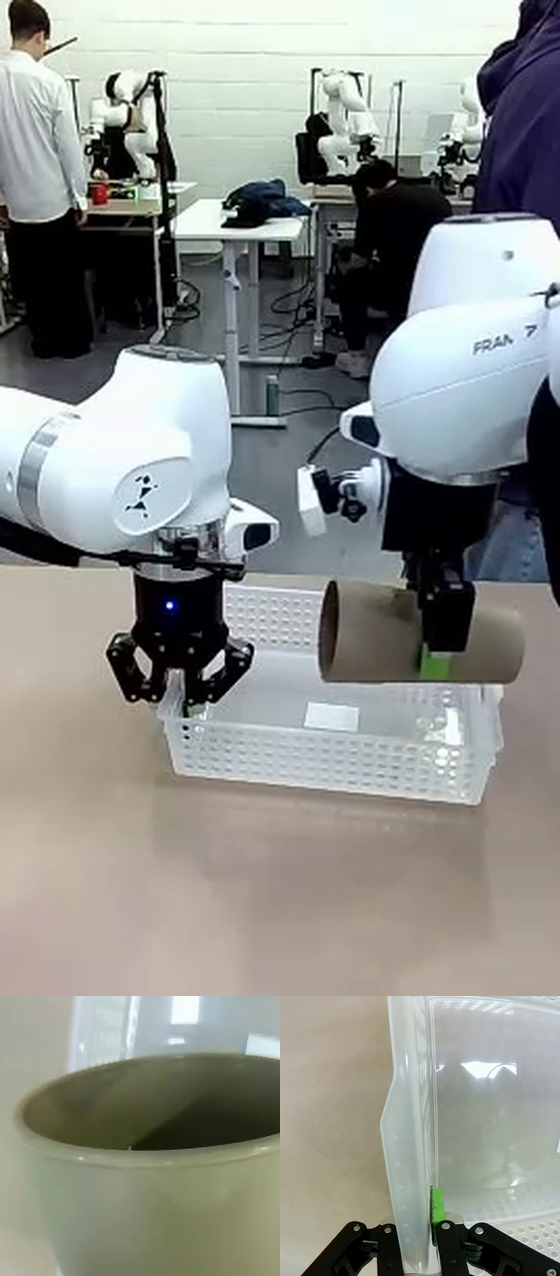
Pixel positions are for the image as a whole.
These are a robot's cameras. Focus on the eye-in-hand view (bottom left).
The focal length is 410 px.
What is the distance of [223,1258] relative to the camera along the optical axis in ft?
0.242

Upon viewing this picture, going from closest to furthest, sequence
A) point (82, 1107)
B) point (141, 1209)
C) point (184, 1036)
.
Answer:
point (141, 1209)
point (82, 1107)
point (184, 1036)

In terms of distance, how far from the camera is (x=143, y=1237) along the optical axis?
0.073 meters

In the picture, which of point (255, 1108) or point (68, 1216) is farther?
point (255, 1108)

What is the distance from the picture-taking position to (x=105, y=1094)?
124 millimetres

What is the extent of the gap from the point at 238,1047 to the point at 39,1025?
0.401 ft

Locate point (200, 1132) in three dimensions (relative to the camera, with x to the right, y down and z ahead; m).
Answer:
(0.020, -0.001, 0.133)

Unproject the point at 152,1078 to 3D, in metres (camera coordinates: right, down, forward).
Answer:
(0.003, -0.018, 0.127)

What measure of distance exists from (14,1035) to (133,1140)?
156mm

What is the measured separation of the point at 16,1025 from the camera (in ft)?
0.817

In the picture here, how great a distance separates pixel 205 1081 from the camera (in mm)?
126

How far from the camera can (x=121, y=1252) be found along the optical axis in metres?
0.077

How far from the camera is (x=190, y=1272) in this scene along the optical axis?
0.075 m

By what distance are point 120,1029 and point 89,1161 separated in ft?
0.603

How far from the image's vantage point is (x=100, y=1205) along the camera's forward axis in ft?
0.239

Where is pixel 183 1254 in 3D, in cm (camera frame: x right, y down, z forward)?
(0.8, 2.2, 7.3)

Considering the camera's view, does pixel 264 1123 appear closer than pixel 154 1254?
No

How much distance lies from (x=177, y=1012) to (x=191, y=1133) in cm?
12.4

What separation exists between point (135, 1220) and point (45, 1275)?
25.1 centimetres

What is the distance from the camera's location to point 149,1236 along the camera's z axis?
0.073 metres

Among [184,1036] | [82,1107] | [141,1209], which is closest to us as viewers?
[141,1209]

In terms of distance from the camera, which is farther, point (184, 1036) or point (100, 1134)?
point (184, 1036)

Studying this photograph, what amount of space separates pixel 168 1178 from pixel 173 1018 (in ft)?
0.615
